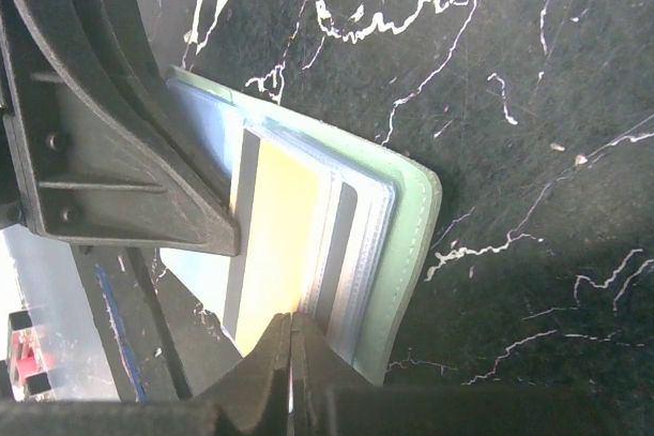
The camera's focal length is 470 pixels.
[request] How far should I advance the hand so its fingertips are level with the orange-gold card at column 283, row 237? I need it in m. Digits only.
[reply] 0.022
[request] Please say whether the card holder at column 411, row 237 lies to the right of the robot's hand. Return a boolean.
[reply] true
